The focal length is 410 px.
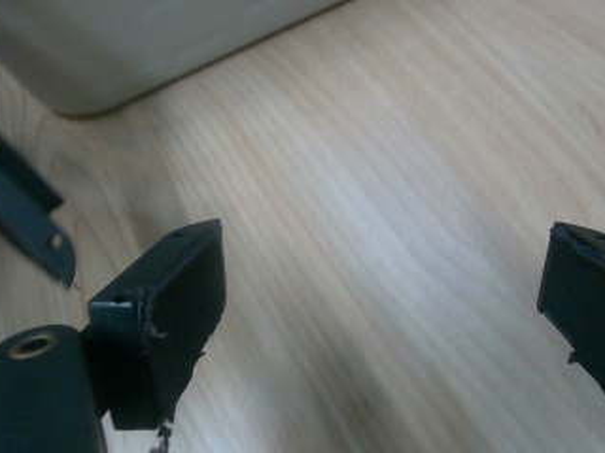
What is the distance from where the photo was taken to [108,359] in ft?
0.224

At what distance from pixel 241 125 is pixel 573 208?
0.152 metres

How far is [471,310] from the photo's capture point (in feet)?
0.475

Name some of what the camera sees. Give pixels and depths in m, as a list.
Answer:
- bin wall [150, 44]: 0.192 m

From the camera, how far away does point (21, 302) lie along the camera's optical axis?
16.4 cm

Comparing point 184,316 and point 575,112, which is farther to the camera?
point 575,112

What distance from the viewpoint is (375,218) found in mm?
167

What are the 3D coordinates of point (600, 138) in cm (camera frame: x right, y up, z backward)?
(13.7, 4.1, -17.6)

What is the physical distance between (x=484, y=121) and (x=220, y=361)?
0.155 metres

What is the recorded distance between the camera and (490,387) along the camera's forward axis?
132 mm

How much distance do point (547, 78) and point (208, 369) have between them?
0.206 meters

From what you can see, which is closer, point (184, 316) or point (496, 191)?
point (184, 316)

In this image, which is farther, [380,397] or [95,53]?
[95,53]

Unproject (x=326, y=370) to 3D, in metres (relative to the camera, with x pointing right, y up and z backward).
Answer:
(0.008, -0.049, -0.140)

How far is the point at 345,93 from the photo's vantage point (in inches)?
7.97

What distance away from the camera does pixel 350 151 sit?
0.605ft

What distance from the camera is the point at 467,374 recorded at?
0.441ft

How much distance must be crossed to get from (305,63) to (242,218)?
9.6cm
